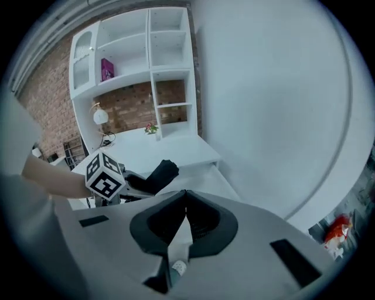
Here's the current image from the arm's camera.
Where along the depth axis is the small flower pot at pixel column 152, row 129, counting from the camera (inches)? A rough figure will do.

24 inches

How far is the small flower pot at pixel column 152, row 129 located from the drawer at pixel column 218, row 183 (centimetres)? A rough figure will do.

54 centimetres

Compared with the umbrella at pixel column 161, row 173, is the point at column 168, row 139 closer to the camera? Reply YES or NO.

NO

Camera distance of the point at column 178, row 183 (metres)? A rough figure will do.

0.36 metres

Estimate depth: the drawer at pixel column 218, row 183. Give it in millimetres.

344 millimetres

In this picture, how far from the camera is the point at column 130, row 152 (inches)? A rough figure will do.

21 inches

